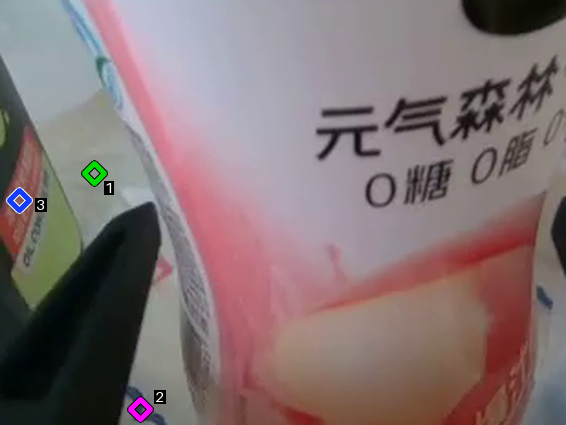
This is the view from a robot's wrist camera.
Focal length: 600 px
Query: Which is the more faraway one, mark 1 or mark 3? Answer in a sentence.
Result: Between mark 3 and mark 1, the one that lies farther from the camera is mark 1.
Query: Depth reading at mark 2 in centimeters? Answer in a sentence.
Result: Mark 2 has a depth from the camera of 15.9 centimeters.
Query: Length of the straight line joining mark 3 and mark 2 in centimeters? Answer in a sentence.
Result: The straight-line distance between mark 3 and mark 2 is 6.2 centimeters.
